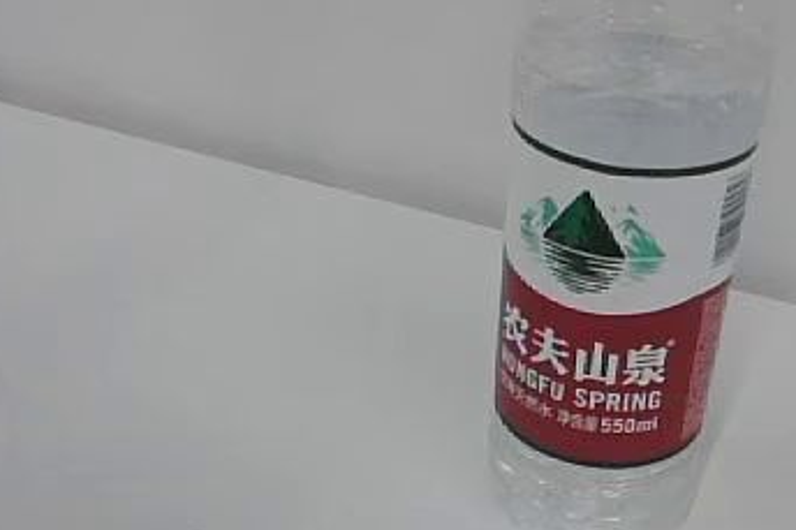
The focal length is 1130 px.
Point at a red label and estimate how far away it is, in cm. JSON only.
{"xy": [598, 387], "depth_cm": 30.0}
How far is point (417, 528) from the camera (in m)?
0.343
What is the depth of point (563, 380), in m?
0.301
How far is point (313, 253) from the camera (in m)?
0.483
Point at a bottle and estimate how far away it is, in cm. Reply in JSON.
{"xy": [644, 56], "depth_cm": 26.5}
